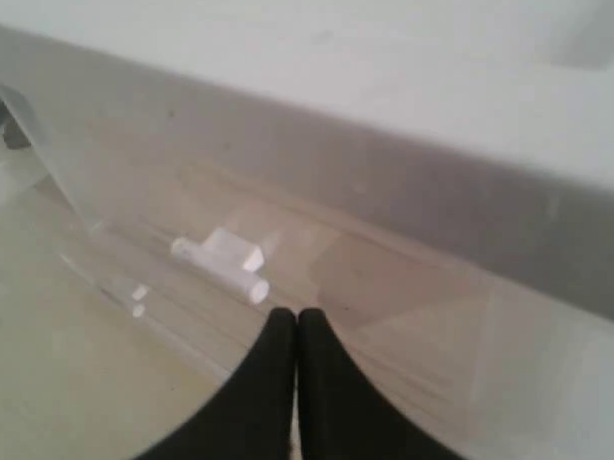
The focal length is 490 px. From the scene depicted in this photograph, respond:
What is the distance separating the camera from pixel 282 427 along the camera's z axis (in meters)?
0.072

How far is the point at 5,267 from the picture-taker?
406mm

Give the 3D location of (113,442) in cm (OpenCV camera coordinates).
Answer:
(-11.2, 12.2, 29.4)

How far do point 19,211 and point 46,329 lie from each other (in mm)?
154

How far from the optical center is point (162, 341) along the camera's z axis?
1.097 feet

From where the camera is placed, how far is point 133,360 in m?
0.331

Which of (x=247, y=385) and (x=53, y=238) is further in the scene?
(x=53, y=238)

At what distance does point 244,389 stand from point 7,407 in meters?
0.307

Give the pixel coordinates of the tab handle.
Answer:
(224,261)

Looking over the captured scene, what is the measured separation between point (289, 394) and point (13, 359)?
0.328 metres

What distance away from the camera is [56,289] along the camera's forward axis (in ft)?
1.257

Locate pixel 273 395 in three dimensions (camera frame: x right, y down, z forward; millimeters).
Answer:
(-5, 26, 80)

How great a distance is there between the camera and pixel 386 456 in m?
0.062

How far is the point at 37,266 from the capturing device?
403 millimetres

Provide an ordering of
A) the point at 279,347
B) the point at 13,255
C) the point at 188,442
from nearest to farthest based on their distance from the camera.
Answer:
the point at 188,442 → the point at 279,347 → the point at 13,255

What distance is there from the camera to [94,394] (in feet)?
1.042

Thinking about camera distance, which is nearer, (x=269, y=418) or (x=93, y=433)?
(x=269, y=418)

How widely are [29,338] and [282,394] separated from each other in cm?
33.5
